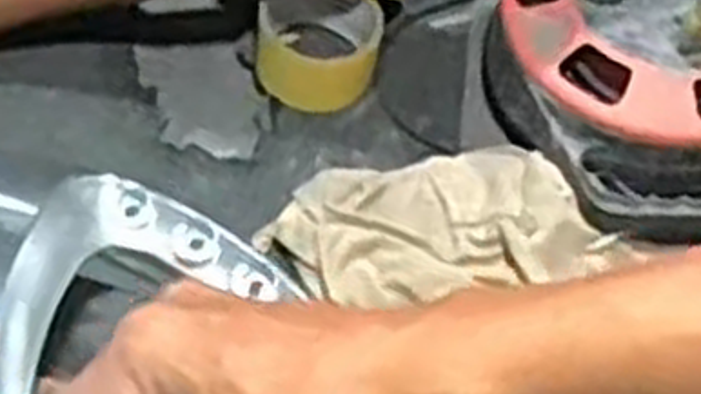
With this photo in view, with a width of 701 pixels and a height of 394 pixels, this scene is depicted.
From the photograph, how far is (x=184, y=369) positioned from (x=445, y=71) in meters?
0.588

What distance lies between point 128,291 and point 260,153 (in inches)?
11.09

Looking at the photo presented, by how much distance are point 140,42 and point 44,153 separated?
12.5 centimetres

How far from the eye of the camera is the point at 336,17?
97.9 centimetres

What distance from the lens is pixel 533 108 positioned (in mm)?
870

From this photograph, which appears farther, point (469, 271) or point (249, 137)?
point (249, 137)

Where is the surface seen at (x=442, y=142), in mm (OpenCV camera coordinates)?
(62, -37, 937)

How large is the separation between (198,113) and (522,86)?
22.4 centimetres

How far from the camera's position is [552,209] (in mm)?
839

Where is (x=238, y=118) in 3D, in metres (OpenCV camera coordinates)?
(-0.076, -0.053, 0.945)

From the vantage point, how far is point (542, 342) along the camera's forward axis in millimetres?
384

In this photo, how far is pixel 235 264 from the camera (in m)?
0.591

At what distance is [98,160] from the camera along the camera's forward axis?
90.5 cm

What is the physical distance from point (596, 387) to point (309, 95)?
0.578 metres

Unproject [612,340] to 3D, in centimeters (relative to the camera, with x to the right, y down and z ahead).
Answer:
(7.2, 3.9, 37.7)

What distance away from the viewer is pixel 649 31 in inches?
34.41

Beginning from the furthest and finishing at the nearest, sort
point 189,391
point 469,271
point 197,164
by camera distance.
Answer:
point 197,164 > point 469,271 > point 189,391

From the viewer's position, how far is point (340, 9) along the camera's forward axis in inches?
38.30

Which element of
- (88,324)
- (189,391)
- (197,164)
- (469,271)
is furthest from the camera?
(197,164)

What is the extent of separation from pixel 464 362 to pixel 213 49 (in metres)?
0.626

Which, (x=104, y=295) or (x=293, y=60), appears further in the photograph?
(x=293, y=60)

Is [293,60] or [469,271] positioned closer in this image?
[469,271]

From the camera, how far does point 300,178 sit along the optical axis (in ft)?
2.998
